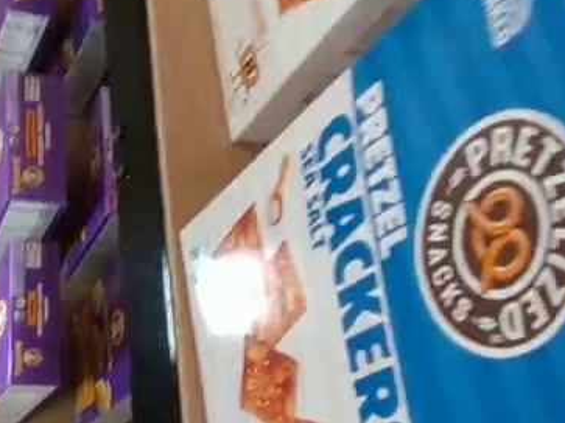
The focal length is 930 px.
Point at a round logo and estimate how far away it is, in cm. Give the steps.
Location: (508, 216)
Endpoints: (507, 111), (507, 356)
Size in pixels = 356 - 111 = 245 px
Physical size ≈ 5.7 cm
Depth = focal length × physical size / size in pixels = 930 × 5.7 / 245 = 21.6 cm
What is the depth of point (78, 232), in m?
1.017
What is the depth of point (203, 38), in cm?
43.8
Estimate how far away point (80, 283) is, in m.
1.081
